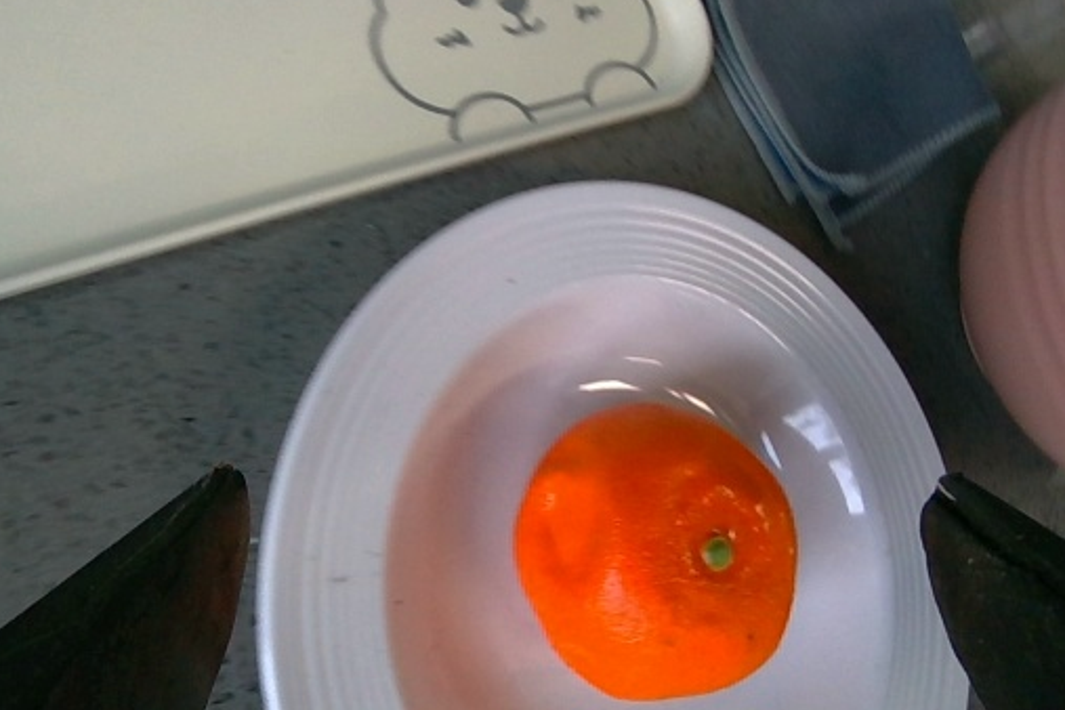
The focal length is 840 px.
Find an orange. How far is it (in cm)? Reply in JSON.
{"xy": [656, 540], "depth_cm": 19.8}
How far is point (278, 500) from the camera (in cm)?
18.6
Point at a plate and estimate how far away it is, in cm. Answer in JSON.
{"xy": [416, 692], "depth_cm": 19.9}
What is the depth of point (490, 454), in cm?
23.6
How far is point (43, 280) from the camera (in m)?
0.206
